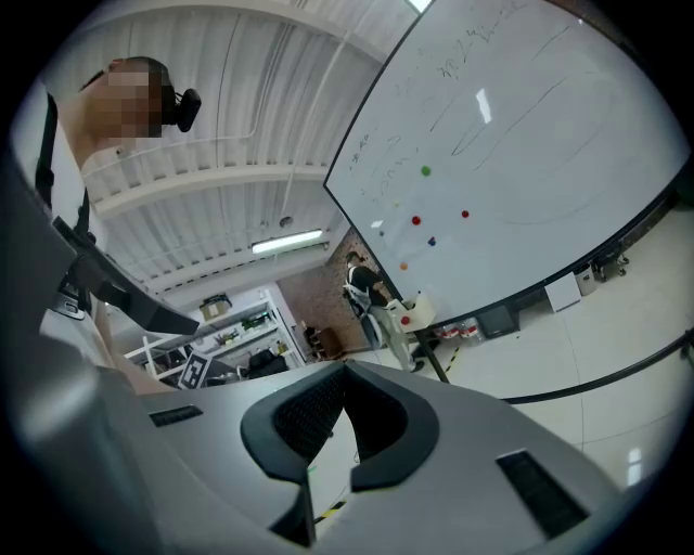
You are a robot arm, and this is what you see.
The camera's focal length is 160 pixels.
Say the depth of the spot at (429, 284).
57.6 centimetres

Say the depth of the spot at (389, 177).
55.4 centimetres

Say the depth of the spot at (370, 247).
74.7 centimetres

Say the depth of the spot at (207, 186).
118.4 centimetres

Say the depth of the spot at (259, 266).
292.5 centimetres

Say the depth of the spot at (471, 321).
148.5 centimetres

